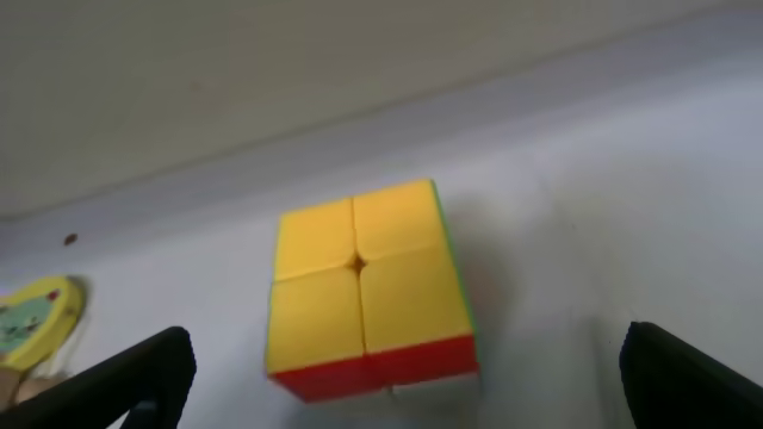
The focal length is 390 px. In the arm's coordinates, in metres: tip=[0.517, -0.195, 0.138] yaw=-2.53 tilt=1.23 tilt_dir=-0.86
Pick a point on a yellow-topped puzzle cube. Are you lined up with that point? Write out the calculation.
Yellow-topped puzzle cube: at (367, 290)
Where the gripper would land, going straight down: (381, 339)
Error right in the picture: about -0.004 m
Error up in the picture: about 0.015 m
Picture right, in the arm's axes = (cos(yaw), sin(yaw)) = (cos(-2.53), sin(-2.53)) = (-0.819, -0.574)
Picture up, in the arm's axes = (-sin(yaw), cos(yaw)) = (0.574, -0.819)
Move = error right * picture right + error up * picture up = -0.004 * (-0.819, -0.574) + 0.015 * (0.574, -0.819) = (0.012, -0.010) m
Target = tip + move = (0.517, -0.195) + (0.012, -0.010) = (0.529, -0.205) m
Length of the move = sqrt(0.012^2 + (-0.010)^2) = 0.016 m
Lined up (within 0.02 m)? 0.016 < 0.02, so yes
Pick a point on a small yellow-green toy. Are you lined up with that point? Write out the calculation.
Small yellow-green toy: at (36, 321)
Where the gripper would land, going straight down: (381, 339)
Error right in the picture: about -0.173 m
Error up in the picture: about 0.036 m
Picture right, in the arm's axes = (cos(yaw), sin(yaw)) = (cos(-2.53), sin(-2.53)) = (-0.819, -0.574)
Picture up, in the arm's axes = (-sin(yaw), cos(yaw)) = (0.574, -0.819)
Move = error right * picture right + error up * picture up = -0.173 * (-0.819, -0.574) + 0.036 * (0.574, -0.819) = (0.162, 0.070) m
Target = tip + move = (0.517, -0.195) + (0.162, 0.070) = (0.679, -0.125) m
Length of the move = sqrt(0.162^2 + 0.070^2) = 0.176 m
Lined up (within 0.02 m)? 0.176 >= 0.02, so no
